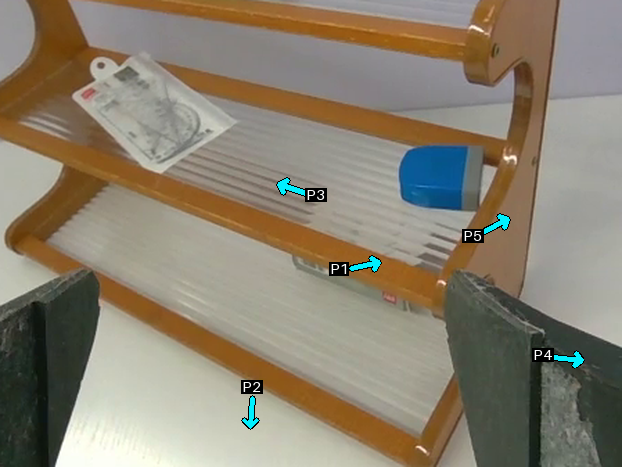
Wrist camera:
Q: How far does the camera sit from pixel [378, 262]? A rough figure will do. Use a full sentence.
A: By my estimate, pixel [378, 262] is 36 cm from the camera.
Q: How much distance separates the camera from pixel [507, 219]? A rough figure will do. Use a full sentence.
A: The z-distance from the camera to pixel [507, 219] is 36 cm.
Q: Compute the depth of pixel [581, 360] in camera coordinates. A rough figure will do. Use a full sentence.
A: Seen from the camera, pixel [581, 360] lies at a depth of 9 cm.
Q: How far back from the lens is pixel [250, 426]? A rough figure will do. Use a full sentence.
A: Pixel [250, 426] is at a depth of 48 cm.
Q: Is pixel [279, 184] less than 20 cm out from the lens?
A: no
